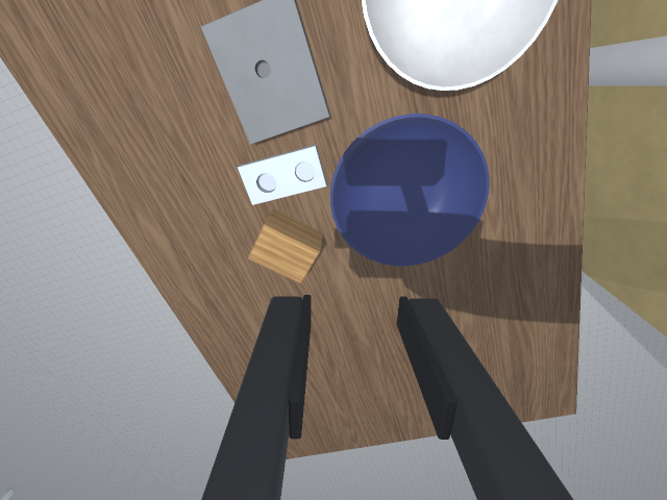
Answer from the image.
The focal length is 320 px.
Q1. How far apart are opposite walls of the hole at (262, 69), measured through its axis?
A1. 0.6 in

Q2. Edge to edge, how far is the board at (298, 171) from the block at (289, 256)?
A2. 0.5 in

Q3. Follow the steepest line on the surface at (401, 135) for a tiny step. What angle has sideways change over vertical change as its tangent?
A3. 52 deg

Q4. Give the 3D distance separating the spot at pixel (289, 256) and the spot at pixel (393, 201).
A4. 5.1 in

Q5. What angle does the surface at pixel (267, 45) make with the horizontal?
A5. 0 deg

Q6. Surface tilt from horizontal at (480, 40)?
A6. 34 deg

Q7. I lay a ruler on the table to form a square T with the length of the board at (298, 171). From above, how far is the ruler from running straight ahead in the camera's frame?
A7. 15 deg

